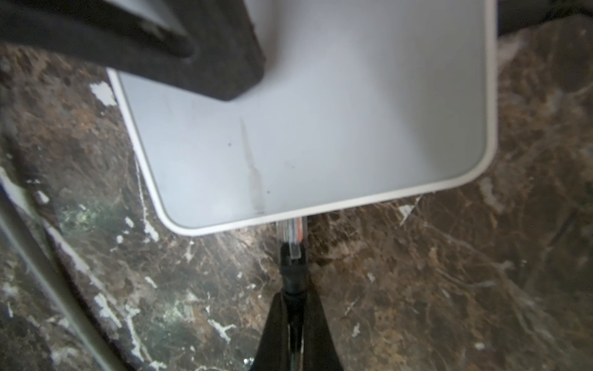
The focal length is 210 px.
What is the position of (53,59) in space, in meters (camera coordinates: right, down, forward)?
(-0.096, -0.047, 0.082)

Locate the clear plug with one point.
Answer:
(290, 236)

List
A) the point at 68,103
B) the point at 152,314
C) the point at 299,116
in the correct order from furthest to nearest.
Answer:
the point at 152,314 > the point at 68,103 > the point at 299,116

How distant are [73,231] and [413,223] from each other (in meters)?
0.155

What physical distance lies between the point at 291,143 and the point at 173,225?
50mm

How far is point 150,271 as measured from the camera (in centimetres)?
10.1

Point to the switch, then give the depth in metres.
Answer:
(320, 145), 0.063 metres

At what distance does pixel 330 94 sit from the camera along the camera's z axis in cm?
6.0

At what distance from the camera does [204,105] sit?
63 mm

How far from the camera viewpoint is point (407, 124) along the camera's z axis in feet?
0.197

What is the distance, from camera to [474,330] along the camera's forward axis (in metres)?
0.095

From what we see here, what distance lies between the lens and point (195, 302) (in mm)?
103

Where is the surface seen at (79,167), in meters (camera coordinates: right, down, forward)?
(-0.096, -0.008, 0.092)

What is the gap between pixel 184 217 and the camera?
0.238 ft

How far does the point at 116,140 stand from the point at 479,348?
0.185 m

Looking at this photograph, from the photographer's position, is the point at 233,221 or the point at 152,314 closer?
the point at 233,221

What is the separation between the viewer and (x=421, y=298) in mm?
93

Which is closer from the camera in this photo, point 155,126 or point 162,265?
point 155,126

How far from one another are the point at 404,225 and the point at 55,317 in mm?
184
